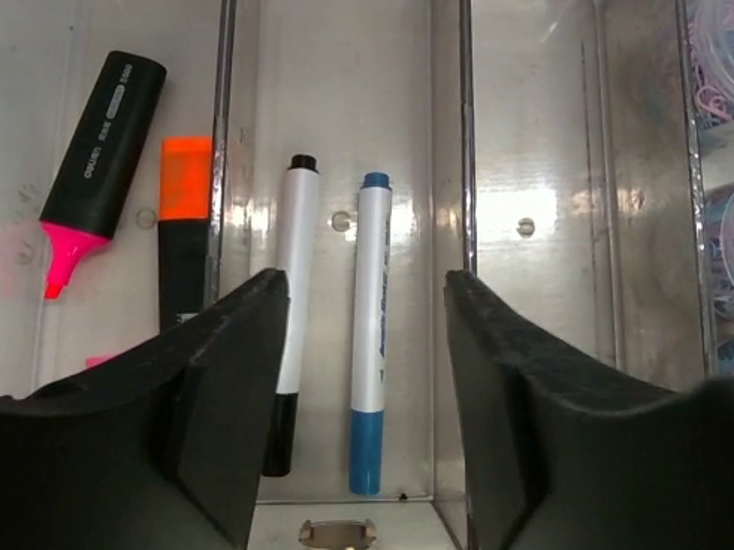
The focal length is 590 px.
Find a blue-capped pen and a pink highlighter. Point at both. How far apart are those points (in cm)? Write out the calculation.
Blue-capped pen: pixel (369, 328), depth ≈ 22.7 cm
Pink highlighter: pixel (97, 171), depth ≈ 22.0 cm
Offset across the image ≈ 11.9 cm
Depth offset = 22.7 - 22.0 = 0.7 cm
Total distance = √(offset across the image² + depth offset²) = √(11.9² + 0.7²) = 11.9 cm
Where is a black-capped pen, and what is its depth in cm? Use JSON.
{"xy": [296, 244], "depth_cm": 22.8}
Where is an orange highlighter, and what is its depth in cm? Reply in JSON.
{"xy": [184, 232], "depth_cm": 21.8}
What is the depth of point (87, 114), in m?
0.23
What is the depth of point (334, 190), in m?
0.24
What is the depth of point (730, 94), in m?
0.21
